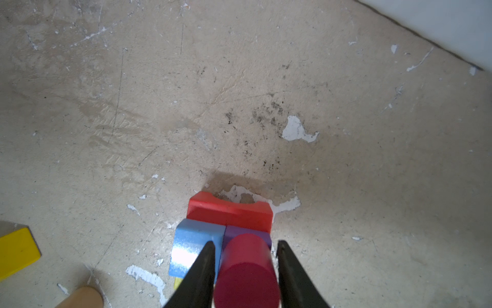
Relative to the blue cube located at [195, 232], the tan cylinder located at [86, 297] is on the left in the image.
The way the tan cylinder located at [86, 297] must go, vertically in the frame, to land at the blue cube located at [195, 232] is up.
